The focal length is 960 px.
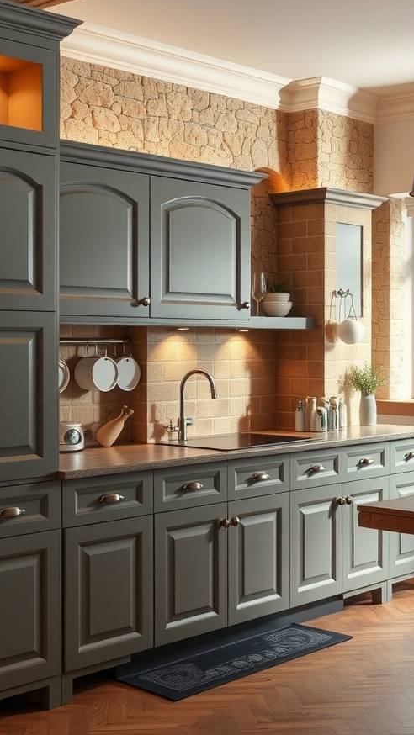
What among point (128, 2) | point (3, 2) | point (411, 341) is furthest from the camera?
point (411, 341)

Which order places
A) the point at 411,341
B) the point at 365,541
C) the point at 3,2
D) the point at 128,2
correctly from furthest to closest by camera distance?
the point at 411,341 > the point at 365,541 > the point at 128,2 > the point at 3,2

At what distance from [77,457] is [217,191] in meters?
1.65

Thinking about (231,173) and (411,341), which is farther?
(411,341)

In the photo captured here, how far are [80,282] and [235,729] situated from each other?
2018 mm

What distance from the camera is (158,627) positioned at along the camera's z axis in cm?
429

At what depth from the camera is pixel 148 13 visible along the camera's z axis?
4663 mm

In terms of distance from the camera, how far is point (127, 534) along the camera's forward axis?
4153 millimetres

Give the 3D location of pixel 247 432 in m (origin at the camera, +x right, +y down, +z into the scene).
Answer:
(0.24, 0.39, 5.76)

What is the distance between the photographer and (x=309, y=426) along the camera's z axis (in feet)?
18.7

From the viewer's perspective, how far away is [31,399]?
3.83 m

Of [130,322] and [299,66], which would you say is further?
[299,66]

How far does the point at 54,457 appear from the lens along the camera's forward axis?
3887 mm

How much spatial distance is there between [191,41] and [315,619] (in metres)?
3.18

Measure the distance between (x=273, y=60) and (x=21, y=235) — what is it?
2.40 metres

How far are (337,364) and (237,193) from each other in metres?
1.34

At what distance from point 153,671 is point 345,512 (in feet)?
4.87

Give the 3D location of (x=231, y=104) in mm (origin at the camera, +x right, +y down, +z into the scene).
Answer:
(147, -1554, 5653)

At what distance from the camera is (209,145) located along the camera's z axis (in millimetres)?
5496

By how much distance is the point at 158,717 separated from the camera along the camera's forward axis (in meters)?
3.83

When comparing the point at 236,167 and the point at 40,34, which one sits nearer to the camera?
the point at 40,34

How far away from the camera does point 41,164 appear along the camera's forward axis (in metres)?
3.83

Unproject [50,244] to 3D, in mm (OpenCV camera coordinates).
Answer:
(-630, -498, 3880)
